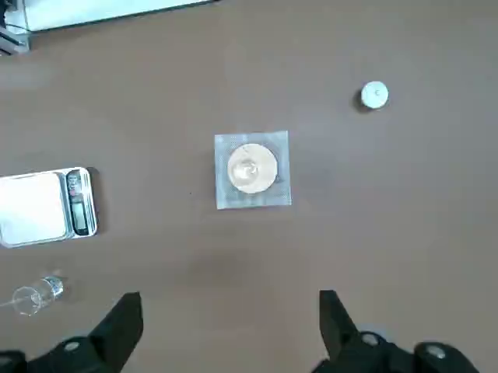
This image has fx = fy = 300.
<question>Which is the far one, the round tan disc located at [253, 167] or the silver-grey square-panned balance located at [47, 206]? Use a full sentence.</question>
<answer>For the round tan disc located at [253, 167] versus the silver-grey square-panned balance located at [47, 206], the deeper object is the silver-grey square-panned balance.</answer>
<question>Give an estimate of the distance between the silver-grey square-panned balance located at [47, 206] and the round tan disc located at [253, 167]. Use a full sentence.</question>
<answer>distance from the silver-grey square-panned balance located at [47, 206] to the round tan disc located at [253, 167] is roughly 44.4 cm</answer>
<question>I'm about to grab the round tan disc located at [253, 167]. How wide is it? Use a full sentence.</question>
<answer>The estimated width of the round tan disc located at [253, 167] is 8.3 cm.</answer>
